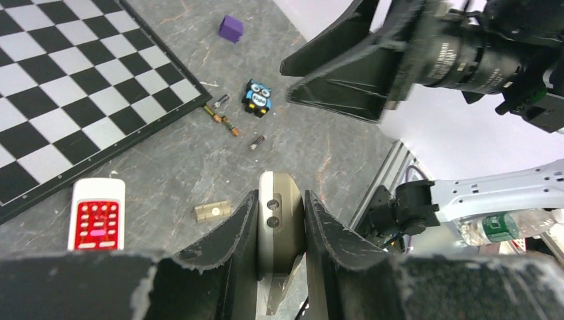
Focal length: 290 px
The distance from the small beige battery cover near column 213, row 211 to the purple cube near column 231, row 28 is 37 centimeters.
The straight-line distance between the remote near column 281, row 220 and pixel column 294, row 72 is 20 centimeters.
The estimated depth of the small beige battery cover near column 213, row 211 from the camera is 43 centimeters.
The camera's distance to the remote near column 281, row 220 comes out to 12 centimeters.
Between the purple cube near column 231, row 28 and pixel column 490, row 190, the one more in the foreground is pixel column 490, row 190.
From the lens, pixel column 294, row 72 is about 28 centimeters away.
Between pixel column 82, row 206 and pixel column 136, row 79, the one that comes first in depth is pixel column 82, row 206.
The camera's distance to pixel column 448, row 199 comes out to 47 centimeters.
